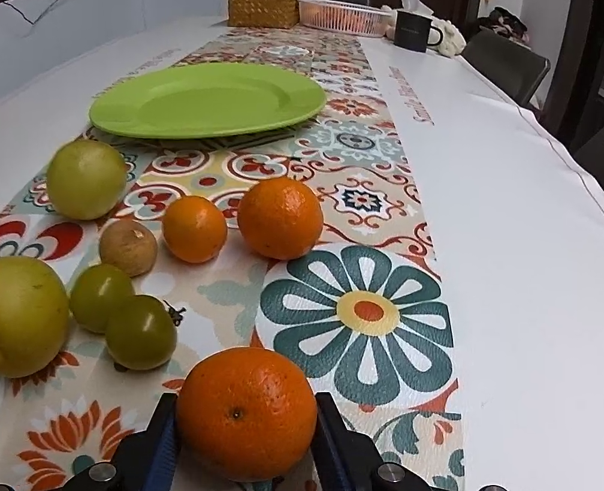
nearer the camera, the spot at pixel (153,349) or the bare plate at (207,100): the spot at pixel (153,349)
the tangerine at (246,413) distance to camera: 9 centimetres
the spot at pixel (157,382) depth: 13 centimetres
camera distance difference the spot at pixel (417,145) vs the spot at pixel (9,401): 21 centimetres
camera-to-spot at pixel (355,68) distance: 52 centimetres
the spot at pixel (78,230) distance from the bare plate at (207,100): 20 centimetres
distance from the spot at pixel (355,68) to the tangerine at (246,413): 54 centimetres
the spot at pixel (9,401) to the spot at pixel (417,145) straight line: 34 centimetres
